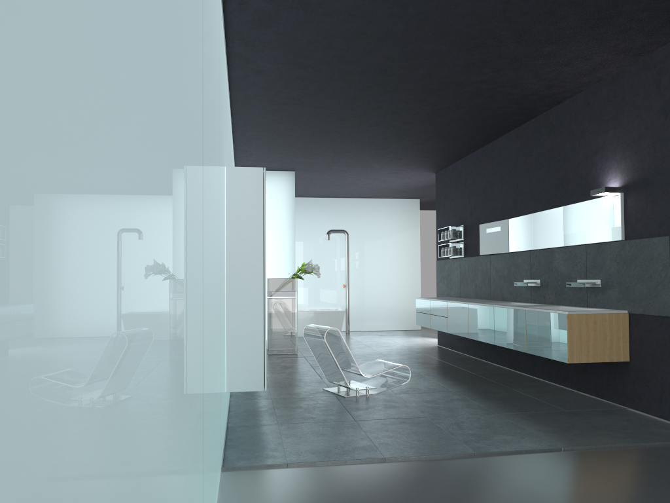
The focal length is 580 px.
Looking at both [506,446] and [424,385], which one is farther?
[424,385]

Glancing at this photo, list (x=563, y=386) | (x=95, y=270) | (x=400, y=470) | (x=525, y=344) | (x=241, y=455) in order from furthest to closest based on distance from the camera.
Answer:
(x=563, y=386), (x=525, y=344), (x=241, y=455), (x=400, y=470), (x=95, y=270)

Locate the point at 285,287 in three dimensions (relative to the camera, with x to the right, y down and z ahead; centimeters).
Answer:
(-98, 47, 1147)

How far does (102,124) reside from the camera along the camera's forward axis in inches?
28.7

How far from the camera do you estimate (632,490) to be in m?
3.99

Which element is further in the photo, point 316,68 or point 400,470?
point 316,68

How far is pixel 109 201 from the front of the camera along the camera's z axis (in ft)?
2.52

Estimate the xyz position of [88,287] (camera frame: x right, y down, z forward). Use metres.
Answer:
(-0.28, 0.03, 0.66)

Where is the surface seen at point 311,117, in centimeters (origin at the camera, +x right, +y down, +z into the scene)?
(-33, -211, 835)

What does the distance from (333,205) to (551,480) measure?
12.7 metres

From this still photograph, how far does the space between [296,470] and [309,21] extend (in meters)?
3.87

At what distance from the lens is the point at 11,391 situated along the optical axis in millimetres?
442

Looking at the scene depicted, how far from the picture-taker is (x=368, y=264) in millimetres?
16472

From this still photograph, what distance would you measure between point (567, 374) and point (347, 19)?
526 cm

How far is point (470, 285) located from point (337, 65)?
18.9ft

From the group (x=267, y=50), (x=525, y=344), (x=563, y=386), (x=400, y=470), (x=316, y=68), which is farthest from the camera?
(x=563, y=386)

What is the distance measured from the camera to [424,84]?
699cm

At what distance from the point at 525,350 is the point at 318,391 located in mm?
2668

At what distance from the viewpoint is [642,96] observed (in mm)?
6185

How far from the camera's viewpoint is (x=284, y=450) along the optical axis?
16.2ft

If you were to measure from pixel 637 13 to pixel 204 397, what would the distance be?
16.4ft

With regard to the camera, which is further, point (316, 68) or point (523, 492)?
point (316, 68)

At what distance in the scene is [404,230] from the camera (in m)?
16.7
